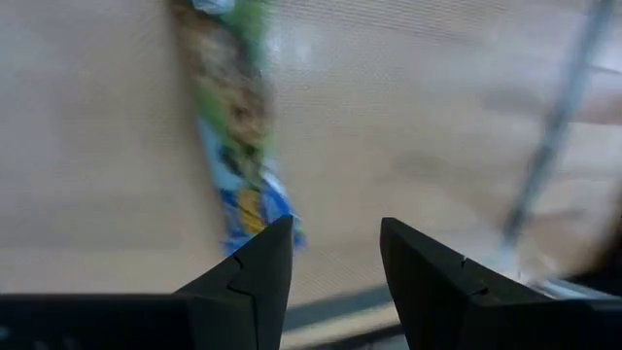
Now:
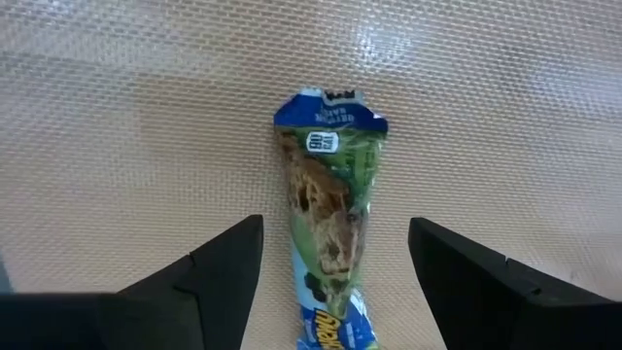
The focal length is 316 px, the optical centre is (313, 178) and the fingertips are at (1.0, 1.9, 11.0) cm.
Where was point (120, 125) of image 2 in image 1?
out of view
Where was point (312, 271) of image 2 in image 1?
[222, 141]
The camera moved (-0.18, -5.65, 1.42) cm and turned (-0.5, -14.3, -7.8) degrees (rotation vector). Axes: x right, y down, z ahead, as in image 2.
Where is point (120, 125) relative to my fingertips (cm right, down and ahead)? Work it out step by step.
In image 1: out of view, so can't triangulate
Depth ≈ 12.4 cm
Right of the camera = (x - centre x) × depth / focal length = (120 - 313) × 12.4 / 316 = -7.6 cm
Down from the camera = (y - centre y) × depth / focal length = (125 - 178) × 12.4 / 316 = -2.1 cm
Offset = (right, down, depth) - fingertips = (-7.6, -2.1, 12.4) - (1.0, 1.9, 11.0) = (-8.6, -4.0, 1.4) cm
Would closing now pinch that exact spot? no
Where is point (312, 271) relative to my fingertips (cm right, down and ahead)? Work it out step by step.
In image 1: (222, 141)
Lens distortion: small
Without the rotation = (222, 141) rotated by (0.5, 14.3, 7.8) degrees = (309, 133)
Parallax in y = 133 - 271 = -138 px
Pixels from centre = 133 - 178 = -45 px
Depth = (focal length × move down - pixels from centre × move ahead) / parallax = (316 × (-5.65) - (-45) × 1.42) / (-138) = (-1785.4 - (-63.9)) / (-138) = -1721.5 / (-138) = 12.5 cm
Right of the camera = (x - centre x) × depth / focal length = (312 - 313) × 12.5 / 316 = 0.0 cm
Down from the camera = (y - centre y) × depth / focal length = (271 - 178) × 12.5 / 316 = 3.7 cm
Offset = (right, down, depth) - fingertips = (0.0, 3.7, 12.5) - (1.0, 1.9, 11.0) = (-1.0, 1.8, 1.5) cm
Would closing now pinch that exact spot? no
